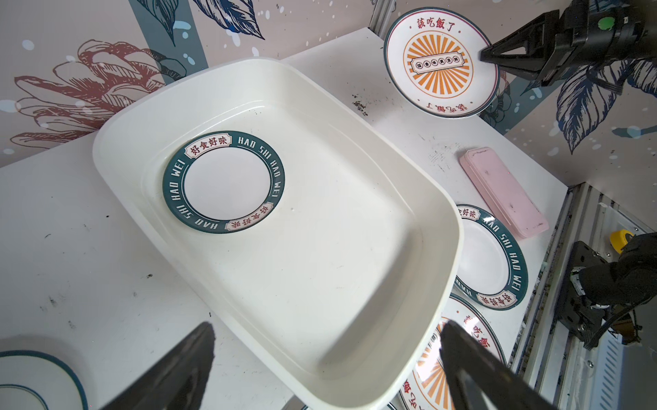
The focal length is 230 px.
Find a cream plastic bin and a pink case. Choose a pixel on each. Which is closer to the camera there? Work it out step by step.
Cream plastic bin: at (327, 285), depth ≈ 34.5 cm
Pink case: at (507, 200), depth ≈ 47.7 cm
Depths: 34.5 < 47.7
Answer: cream plastic bin
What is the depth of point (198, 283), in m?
0.234
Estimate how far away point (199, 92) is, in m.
0.374
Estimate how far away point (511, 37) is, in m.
0.339
